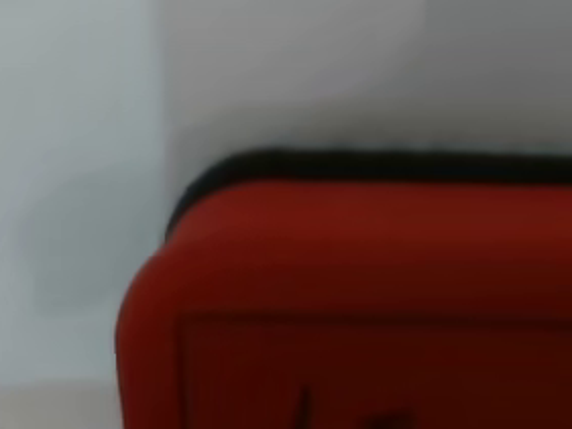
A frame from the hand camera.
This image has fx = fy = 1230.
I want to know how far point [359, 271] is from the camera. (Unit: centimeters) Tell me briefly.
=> Maybe 9.0 centimeters.
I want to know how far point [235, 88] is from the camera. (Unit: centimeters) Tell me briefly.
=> Maybe 10.2 centimeters.
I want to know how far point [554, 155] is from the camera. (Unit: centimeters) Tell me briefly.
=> Maybe 10.0 centimeters.
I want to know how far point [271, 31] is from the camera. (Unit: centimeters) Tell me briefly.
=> Maybe 10.0 centimeters.
